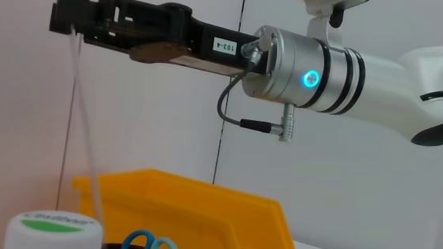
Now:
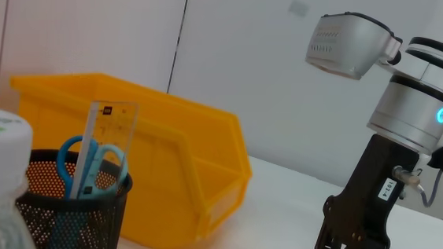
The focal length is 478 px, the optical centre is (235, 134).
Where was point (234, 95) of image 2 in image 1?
[278, 181]
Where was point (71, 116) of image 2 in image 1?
[126, 211]
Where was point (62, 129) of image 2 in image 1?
[118, 224]
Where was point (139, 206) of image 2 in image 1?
out of view
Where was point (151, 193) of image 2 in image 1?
out of view
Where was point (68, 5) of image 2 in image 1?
[123, 111]
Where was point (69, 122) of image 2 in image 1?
[125, 217]
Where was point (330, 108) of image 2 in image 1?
[374, 189]
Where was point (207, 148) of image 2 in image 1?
[253, 236]
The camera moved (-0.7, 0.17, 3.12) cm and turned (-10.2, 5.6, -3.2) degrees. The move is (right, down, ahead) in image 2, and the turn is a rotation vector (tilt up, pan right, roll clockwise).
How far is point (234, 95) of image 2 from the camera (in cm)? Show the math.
Same point in image 1: (278, 181)
Lens distortion: small
With the camera's turn undone = (278, 181) rotated by (10.2, -5.6, 3.2) degrees = (231, 97)
Parallax in x = 231 - 234 = -3 px, too small to triangulate
Depth by eye ≈ 85.7 cm
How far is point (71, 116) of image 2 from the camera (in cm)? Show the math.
Same point in image 1: (126, 211)
Lens distortion: small
With the camera's turn undone = (126, 211) rotated by (10.2, -5.6, 3.2) degrees = (75, 119)
Parallax in x = 75 - 71 = 4 px, too small to triangulate
Depth by eye ≈ 43.6 cm
